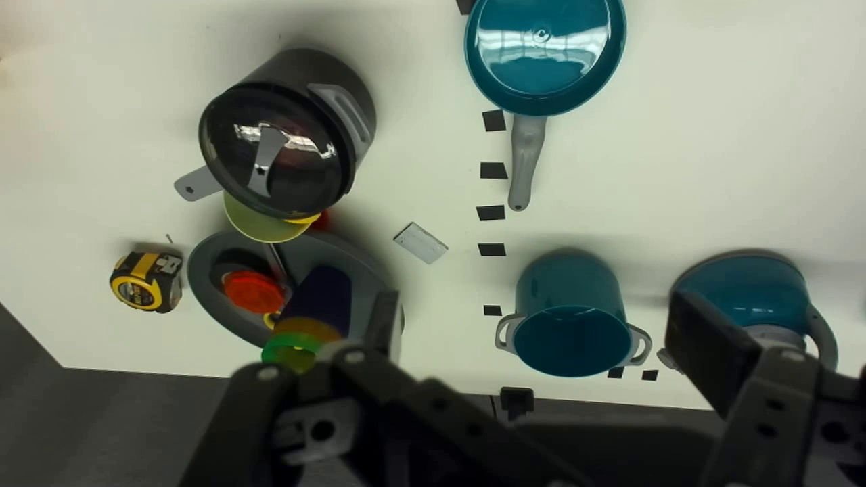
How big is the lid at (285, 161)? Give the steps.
True span ~ 11.0 cm
Edge pixels: (219, 96), (329, 205)
Span in pixels = sqrt((329 - 219)**2 + (205 - 96)**2) = 155 px
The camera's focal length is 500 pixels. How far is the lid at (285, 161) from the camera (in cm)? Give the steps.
Depth = focal length * true span / span in pixels = 500 * 11.0 / 155 = 35.5 cm
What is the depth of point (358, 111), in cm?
35.9
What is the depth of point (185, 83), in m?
0.44
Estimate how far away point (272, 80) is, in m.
0.34
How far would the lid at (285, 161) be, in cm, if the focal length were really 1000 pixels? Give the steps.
Depth = focal length * true span / span in pixels = 1000 * 11.0 / 155 = 71.0 cm
